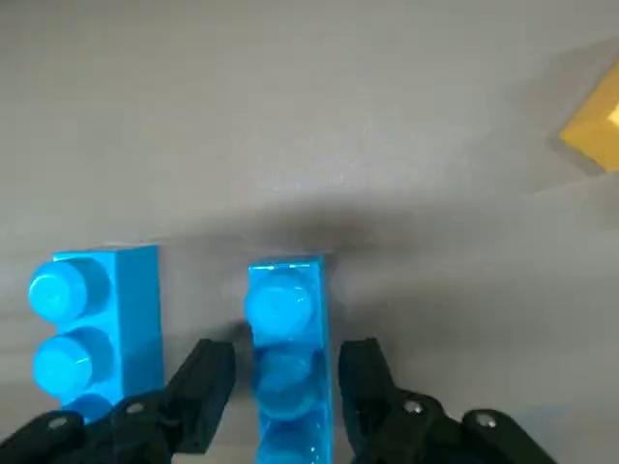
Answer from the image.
Query: need distance the blue block @ <285, 338> to the point at <579, 140>
A: 32.2 cm
B: 16.2 cm
Result: B: 16.2 cm
Query: need distance the point at <192, 412> to the point at <361, 280>
A: 11.1 cm
B: 33.3 cm
C: 19.2 cm
D: 57.8 cm
Result: A: 11.1 cm
Query: need distance the point at <446, 52> to the point at <208, 275>
A: 24.8 cm
B: 16.8 cm
C: 36.4 cm
Result: B: 16.8 cm
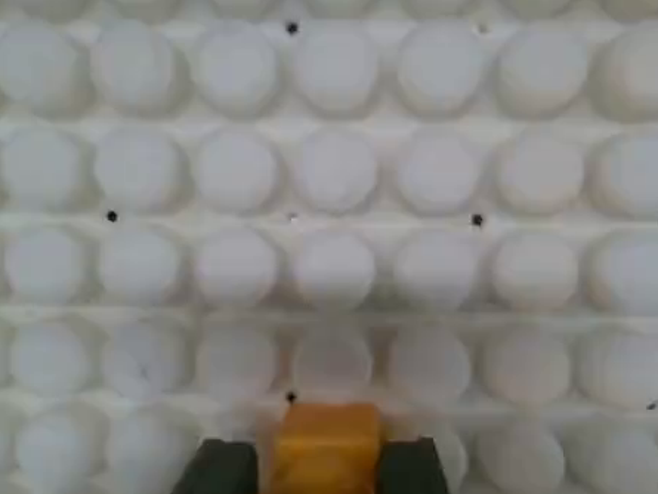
Query: need distance the point at <360, 67> to the point at <643, 175>
A: 9.3 cm
B: 19.7 cm
C: 41.6 cm
D: 4.4 cm
Result: A: 9.3 cm
Query: need distance the point at <540, 119> to the point at <8, 9>
A: 10.4 cm
B: 28.8 cm
C: 17.3 cm
Result: C: 17.3 cm
Query: need distance the point at <52, 274> to the point at <321, 225>
A: 5.6 cm
B: 8.9 cm
Result: B: 8.9 cm
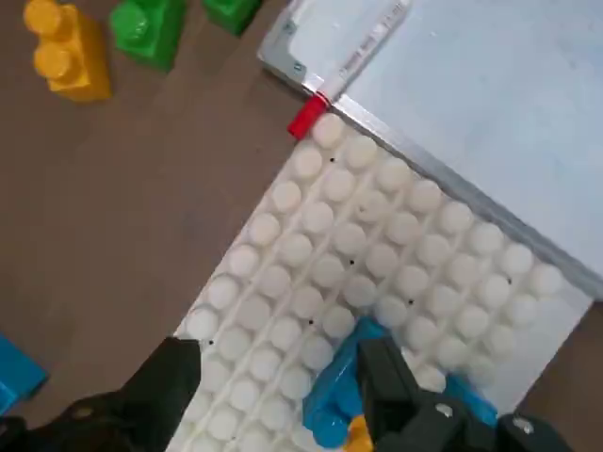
Query: need distance the pen @ <350, 64> to the point at <450, 140>
A: 10.4 cm
B: 2.2 cm
C: 4.8 cm
Result: A: 10.4 cm
Query: need distance the point at <379, 360> to the blue block @ <330, 400>
A: 18.1 cm
B: 37.7 cm
Result: A: 18.1 cm
Query: need distance the point at <266, 335> to the point at <220, 276>
A: 1.8 cm
B: 6.4 cm
C: 3.4 cm
Result: B: 6.4 cm
